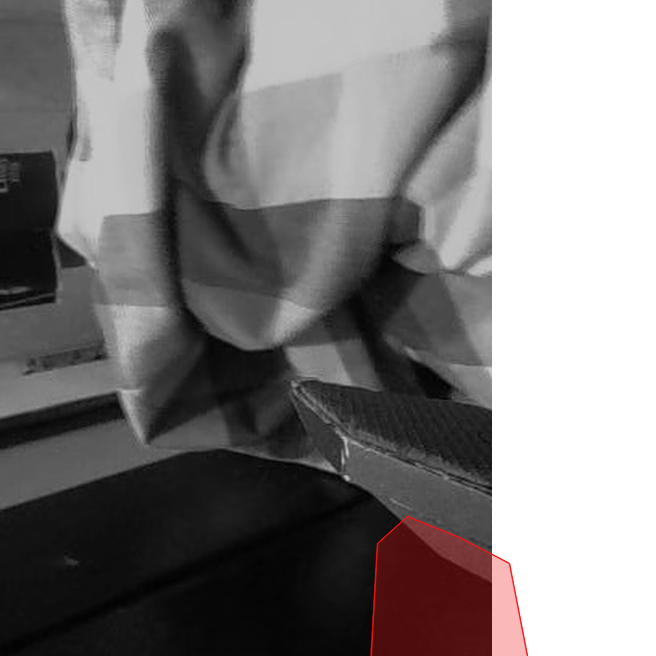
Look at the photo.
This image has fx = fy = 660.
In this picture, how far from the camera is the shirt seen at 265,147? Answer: 18.2 centimetres
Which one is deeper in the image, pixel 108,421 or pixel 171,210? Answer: pixel 108,421
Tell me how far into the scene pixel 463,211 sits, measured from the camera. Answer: 14.9 centimetres
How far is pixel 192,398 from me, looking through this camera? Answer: 28.2 centimetres
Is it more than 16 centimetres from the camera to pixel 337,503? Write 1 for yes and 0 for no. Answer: 1
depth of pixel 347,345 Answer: 22.5 centimetres
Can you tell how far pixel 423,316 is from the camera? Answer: 20.0 centimetres
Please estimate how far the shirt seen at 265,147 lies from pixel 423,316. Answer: 6.9 centimetres
